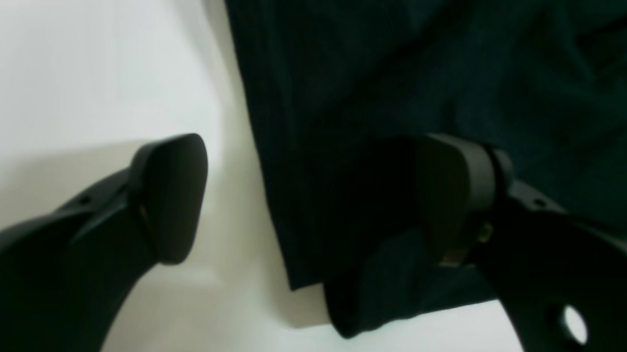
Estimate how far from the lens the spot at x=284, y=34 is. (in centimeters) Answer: 13.0
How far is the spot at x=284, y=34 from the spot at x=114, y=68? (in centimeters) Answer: 6.9
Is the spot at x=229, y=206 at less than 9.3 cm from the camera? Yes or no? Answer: no
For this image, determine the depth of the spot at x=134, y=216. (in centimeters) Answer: 7.1
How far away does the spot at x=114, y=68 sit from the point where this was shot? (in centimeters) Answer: 12.2
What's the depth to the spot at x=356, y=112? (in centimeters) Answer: 11.3
